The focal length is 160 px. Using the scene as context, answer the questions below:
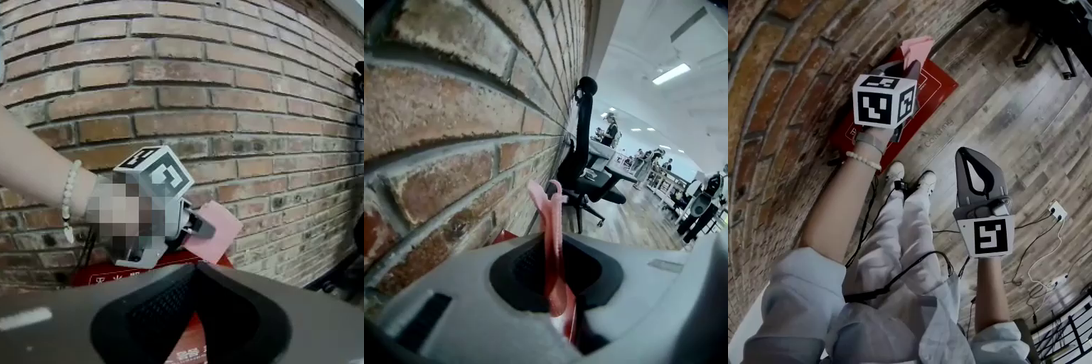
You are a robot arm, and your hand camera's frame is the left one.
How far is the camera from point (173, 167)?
21.8 cm

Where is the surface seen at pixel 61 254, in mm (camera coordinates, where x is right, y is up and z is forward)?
(-314, -185, 360)

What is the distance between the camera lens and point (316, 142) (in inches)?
18.11

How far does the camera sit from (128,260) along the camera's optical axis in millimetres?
204

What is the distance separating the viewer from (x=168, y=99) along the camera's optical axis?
34.7 centimetres

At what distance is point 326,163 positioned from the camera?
0.490 meters

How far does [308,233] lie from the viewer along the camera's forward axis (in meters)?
0.542

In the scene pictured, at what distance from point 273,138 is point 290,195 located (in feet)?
0.659

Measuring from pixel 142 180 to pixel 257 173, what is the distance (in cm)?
34.9

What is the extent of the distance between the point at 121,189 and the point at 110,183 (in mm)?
15

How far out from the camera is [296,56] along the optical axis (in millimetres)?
384

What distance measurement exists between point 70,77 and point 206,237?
433 millimetres

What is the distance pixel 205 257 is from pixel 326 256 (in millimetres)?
815

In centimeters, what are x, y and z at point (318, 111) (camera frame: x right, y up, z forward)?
(47.1, 25.1, 44.0)

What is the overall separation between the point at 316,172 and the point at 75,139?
73.3 centimetres

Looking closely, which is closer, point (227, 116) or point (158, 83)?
point (158, 83)

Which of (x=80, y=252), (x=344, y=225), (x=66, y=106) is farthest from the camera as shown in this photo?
(x=344, y=225)

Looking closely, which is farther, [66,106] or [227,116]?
[227,116]

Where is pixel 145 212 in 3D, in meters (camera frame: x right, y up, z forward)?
(-0.048, -0.040, 0.215)

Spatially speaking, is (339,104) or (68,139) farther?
(339,104)

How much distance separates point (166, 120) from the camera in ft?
1.167

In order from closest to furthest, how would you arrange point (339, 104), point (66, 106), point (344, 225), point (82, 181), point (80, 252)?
point (82, 181) → point (66, 106) → point (80, 252) → point (339, 104) → point (344, 225)

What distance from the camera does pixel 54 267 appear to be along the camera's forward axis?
1.182 feet
